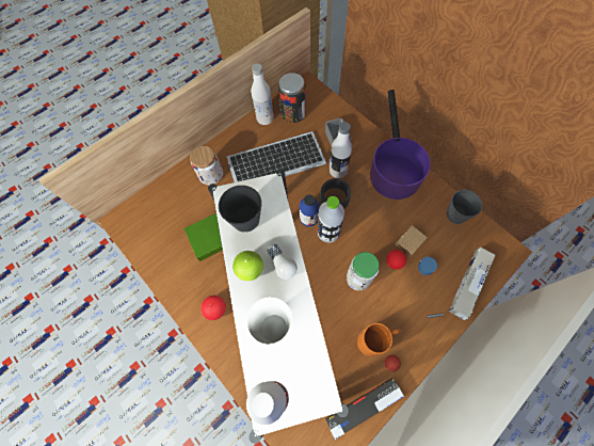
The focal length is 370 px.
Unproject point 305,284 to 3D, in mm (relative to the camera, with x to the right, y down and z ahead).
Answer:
(17, 123, 753)

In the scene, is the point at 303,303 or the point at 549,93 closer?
the point at 303,303

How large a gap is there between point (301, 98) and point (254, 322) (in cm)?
76.9

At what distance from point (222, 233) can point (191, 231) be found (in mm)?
331

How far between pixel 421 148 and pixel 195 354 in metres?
1.336

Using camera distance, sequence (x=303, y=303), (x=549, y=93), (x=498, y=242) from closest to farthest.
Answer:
(x=303, y=303) → (x=549, y=93) → (x=498, y=242)

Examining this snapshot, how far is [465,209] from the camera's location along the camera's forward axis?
3.686 ft

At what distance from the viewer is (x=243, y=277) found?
72.0 cm

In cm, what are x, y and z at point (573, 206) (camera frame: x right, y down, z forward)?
(85.7, -5.2, 112.3)

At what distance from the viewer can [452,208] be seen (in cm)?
105.5

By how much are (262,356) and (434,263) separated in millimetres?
582

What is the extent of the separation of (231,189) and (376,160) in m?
0.611

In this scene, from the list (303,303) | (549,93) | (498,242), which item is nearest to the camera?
(303,303)

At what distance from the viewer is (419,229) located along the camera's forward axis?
43.86 inches

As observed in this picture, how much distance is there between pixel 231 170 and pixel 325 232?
0.386 metres

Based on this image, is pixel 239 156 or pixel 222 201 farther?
pixel 239 156

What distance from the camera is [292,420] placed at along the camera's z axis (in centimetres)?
66.2

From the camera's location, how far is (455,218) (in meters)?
1.078

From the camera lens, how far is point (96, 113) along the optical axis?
2.280 m

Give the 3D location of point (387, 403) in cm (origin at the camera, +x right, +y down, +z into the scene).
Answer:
(22.0, 43.8, 90.7)

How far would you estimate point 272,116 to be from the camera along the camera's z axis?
126.5 cm

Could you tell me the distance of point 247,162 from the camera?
47.28 inches
